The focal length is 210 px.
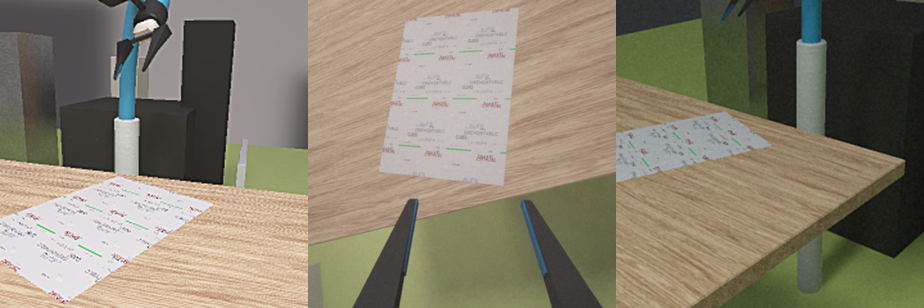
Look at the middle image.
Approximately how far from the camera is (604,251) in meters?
1.020

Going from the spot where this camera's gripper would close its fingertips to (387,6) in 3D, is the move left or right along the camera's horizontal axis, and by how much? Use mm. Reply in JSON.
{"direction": "left", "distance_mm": 155}

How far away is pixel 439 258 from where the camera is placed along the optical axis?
1.180 m

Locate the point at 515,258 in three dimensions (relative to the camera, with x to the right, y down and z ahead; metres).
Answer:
(0.268, 0.530, 1.097)

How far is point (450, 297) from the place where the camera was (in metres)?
1.129

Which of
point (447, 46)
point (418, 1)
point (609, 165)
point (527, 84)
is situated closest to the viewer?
point (609, 165)

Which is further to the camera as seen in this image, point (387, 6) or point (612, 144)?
point (387, 6)

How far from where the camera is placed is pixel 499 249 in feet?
3.676

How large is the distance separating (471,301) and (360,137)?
1.094m

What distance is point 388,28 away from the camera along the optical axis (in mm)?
417

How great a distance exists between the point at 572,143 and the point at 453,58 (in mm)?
235

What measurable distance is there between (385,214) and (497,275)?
0.967 m

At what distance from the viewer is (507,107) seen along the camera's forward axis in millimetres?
333

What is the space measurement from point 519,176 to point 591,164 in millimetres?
94

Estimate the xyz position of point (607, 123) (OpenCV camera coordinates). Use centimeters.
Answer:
(19.8, -4.2, 29.8)

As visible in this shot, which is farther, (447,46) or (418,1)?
(418,1)

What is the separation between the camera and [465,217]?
3.898ft

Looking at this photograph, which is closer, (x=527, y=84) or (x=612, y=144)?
(x=612, y=144)

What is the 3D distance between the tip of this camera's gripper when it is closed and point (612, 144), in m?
0.259

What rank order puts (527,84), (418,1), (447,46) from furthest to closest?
1. (418,1)
2. (447,46)
3. (527,84)

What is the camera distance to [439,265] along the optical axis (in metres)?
1.173

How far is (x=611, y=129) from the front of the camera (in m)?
0.295

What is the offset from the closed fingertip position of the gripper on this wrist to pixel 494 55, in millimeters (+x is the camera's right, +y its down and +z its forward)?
(50, -190, 228)

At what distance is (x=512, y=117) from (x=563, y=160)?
95 mm

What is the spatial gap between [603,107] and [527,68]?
4.81 inches

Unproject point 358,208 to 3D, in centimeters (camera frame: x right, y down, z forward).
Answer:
(-17.6, 9.4, 35.9)
